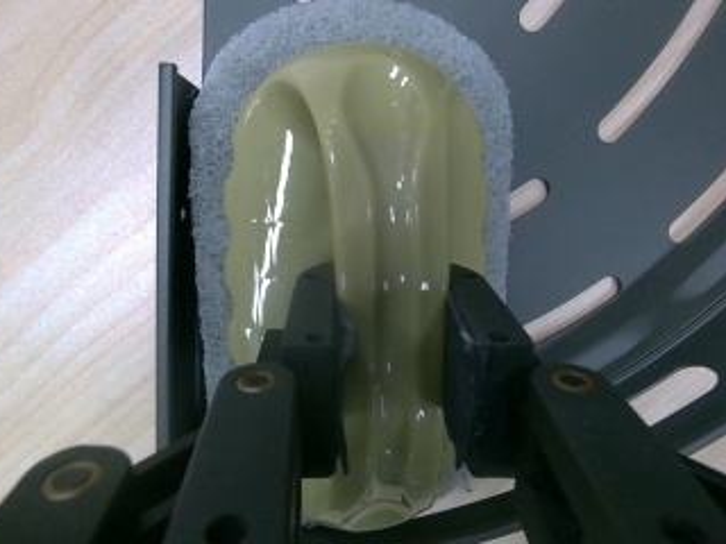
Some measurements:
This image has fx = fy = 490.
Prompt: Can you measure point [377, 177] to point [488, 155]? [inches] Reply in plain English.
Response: Approximately 1.3in.

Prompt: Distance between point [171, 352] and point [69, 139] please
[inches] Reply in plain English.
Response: Around 2.8in, point to point.

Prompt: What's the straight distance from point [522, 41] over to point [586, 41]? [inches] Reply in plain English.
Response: ~0.7in

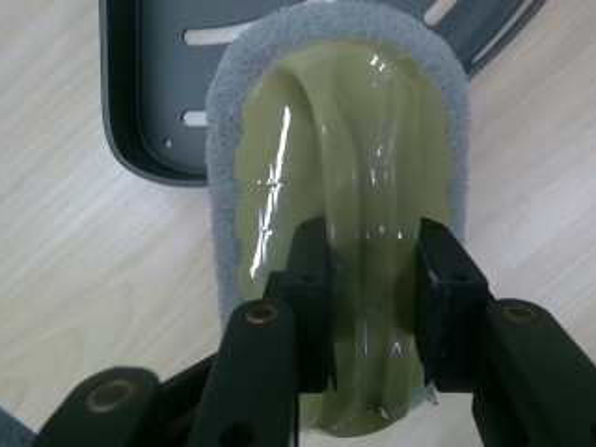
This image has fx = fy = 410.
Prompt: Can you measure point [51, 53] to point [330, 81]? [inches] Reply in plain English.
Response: Approximately 7.5in.

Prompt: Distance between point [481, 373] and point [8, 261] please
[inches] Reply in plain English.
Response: Around 10.0in, point to point.

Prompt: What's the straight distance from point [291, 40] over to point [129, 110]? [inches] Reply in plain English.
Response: ~5.3in

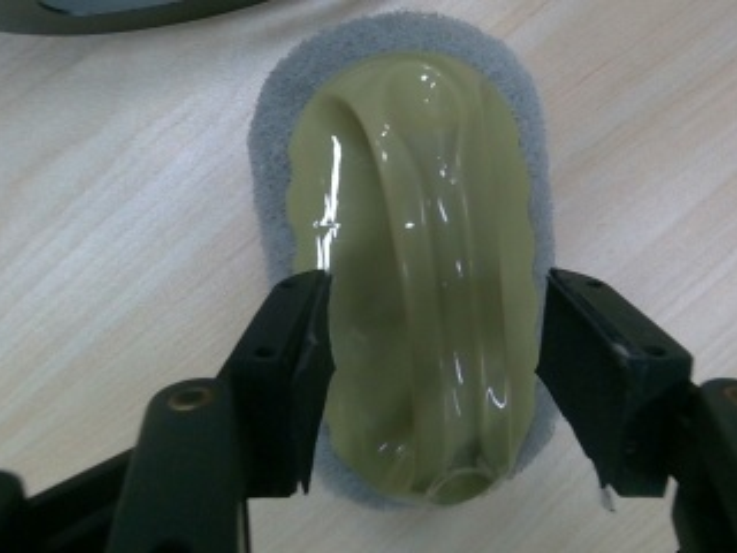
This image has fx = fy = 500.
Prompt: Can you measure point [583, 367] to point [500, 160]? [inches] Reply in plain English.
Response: Approximately 1.7in.

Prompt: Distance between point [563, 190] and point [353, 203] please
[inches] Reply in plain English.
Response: Around 3.6in, point to point.

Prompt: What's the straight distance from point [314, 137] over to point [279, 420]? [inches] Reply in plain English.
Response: ~2.3in

